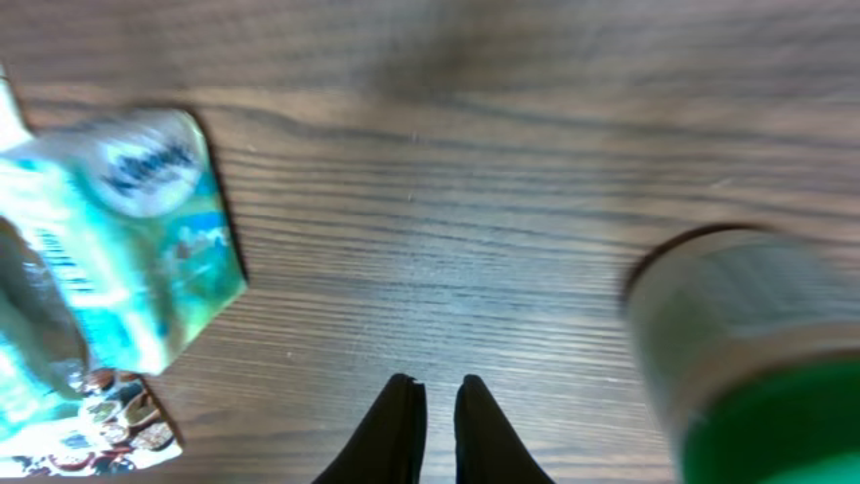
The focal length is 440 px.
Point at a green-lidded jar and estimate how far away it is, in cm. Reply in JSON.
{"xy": [742, 309], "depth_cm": 11.3}
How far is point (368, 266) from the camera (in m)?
0.172
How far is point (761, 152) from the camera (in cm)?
13.2
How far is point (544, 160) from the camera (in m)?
0.142
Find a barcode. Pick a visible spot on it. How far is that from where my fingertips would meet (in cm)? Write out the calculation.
Where the fingertips would meet: pixel (426, 397), depth ≈ 9.5 cm
Barcode: pixel (70, 274), depth ≈ 12.3 cm
Forward = object depth - fingertip depth = 12.3 - 9.5 = 2.8 cm
Right of the fingertips ≈ -10.2 cm
Down from the fingertips ≈ -2.5 cm
Straight-line distance = sqrt(forward^2 + right^2 + down^2) = sqrt(2.8^2 + (-10.2)^2 + (-2.5)^2) = 10.9 cm
